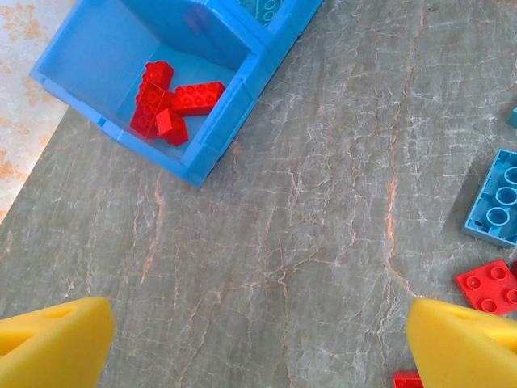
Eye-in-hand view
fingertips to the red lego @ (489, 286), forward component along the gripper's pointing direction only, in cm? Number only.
9.8
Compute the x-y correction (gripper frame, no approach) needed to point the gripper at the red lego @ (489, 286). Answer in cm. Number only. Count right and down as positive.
15.6, 7.7
